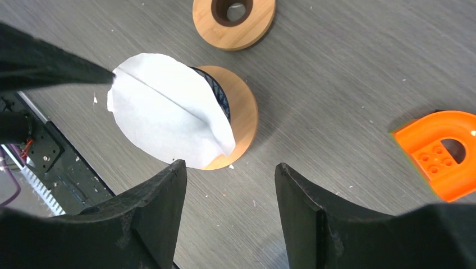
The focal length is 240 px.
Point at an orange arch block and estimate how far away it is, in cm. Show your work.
Position in the image: (448, 124)
Edge pixels: (428, 115), (470, 192)
Apparent span = √((470 − 428)² + (192 − 115)²) = 88 px
Physical span ≈ 9.6 cm
Distance from the camera = focal length × physical span ÷ apparent span = 240 × 9.6 ÷ 88 = 26.2 cm
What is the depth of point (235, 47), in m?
0.34
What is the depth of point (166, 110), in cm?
18.4
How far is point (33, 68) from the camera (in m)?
0.14
